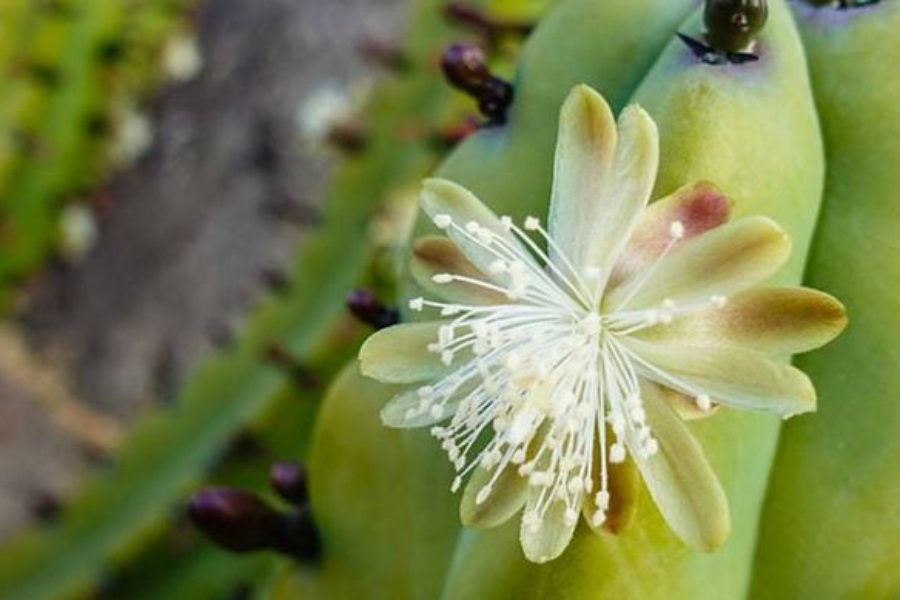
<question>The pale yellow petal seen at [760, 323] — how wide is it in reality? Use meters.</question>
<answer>Looks like 0.004 meters.</answer>
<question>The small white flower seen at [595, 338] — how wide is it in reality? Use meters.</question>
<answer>Looks like 0.030 meters.</answer>
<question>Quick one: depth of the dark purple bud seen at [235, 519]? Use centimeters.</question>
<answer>The dark purple bud seen at [235, 519] sits about 16.5 centimeters away.</answer>
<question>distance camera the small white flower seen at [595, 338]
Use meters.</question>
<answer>Looks like 0.139 meters.</answer>
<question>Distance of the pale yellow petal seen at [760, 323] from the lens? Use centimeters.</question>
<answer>It's 13.9 centimeters away.</answer>
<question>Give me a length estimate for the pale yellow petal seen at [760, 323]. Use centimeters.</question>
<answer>1.4 centimeters or so.</answer>
